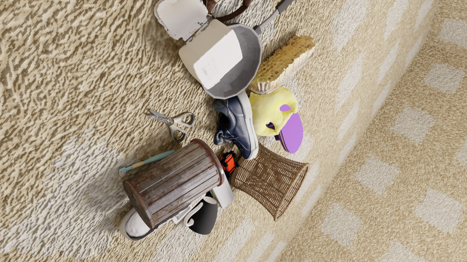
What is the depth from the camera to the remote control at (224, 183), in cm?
111.2
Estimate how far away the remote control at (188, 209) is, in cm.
100.2
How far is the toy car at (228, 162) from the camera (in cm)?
105.1
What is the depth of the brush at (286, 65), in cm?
97.3
